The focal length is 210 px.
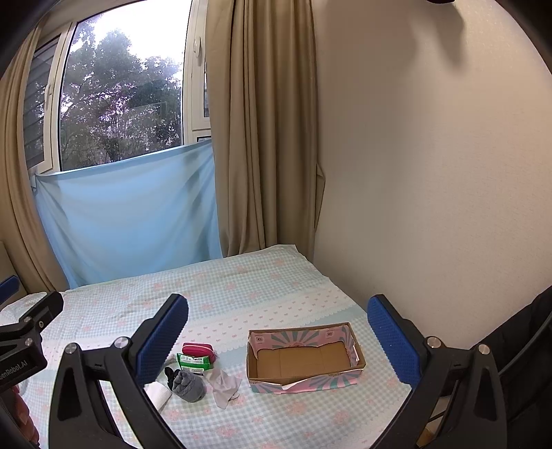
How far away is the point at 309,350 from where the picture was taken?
2.015 ft

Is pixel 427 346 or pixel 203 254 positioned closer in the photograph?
pixel 427 346

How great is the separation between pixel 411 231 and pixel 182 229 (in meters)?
1.158

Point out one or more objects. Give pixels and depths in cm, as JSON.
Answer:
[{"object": "bed", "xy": [241, 293], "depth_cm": 87.4}]

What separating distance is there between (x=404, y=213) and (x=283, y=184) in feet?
2.222

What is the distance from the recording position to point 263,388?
0.464 metres

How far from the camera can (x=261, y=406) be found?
0.445m

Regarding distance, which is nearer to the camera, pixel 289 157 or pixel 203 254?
pixel 289 157

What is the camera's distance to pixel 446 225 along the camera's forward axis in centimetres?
53.0

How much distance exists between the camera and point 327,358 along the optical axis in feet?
1.897

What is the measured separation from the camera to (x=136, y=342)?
0.066m

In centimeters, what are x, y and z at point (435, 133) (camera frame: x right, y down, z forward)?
(51.6, -33.0, 48.7)

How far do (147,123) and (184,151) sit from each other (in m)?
0.295

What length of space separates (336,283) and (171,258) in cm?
99.1

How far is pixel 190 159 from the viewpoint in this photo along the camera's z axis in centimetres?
103.9

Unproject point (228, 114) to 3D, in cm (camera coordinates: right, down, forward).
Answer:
(-21.8, -55.3, 84.8)

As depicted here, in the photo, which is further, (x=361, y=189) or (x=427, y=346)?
(x=361, y=189)

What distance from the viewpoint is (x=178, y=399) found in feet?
1.421
